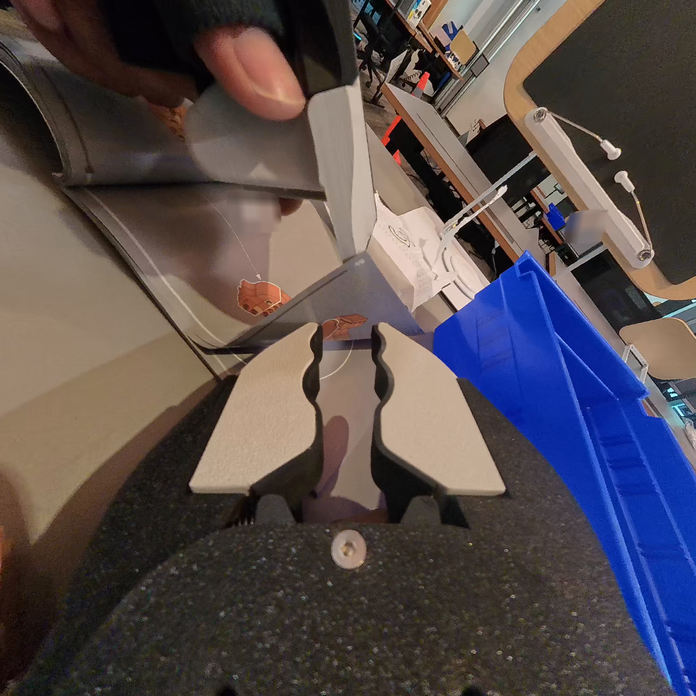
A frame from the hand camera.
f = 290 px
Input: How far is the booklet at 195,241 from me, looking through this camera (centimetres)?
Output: Maybe 16.5 centimetres.
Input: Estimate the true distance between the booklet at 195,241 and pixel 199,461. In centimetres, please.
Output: The distance is about 14.0 centimetres.
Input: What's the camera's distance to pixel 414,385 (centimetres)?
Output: Looks like 9.1 centimetres.
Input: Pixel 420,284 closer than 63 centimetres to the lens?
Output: yes
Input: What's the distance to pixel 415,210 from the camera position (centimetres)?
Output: Estimated at 41.0 centimetres.
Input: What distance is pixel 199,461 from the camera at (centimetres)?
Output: I'd estimate 6.7 centimetres.
